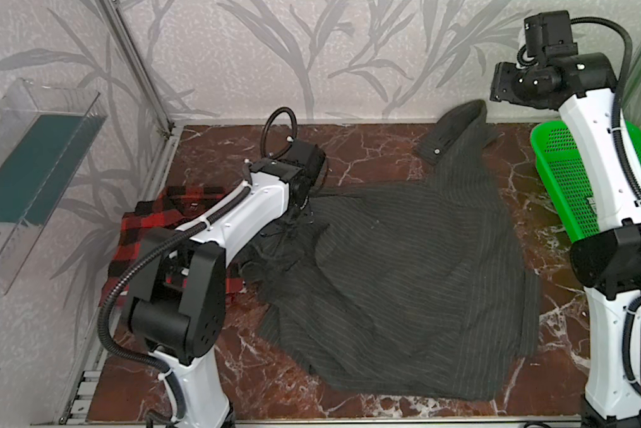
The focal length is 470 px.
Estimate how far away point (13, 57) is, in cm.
75.6
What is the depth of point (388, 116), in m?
1.287
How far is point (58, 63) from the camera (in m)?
0.875
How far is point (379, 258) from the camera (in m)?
0.986
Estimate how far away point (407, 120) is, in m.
1.276
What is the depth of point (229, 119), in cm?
129.2
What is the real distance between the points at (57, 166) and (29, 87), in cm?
20.7
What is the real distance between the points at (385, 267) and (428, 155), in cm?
33.7
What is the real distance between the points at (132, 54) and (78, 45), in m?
0.153
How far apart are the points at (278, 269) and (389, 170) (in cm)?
37.1
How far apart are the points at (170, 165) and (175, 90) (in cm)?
19.8
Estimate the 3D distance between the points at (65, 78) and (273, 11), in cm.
43.5
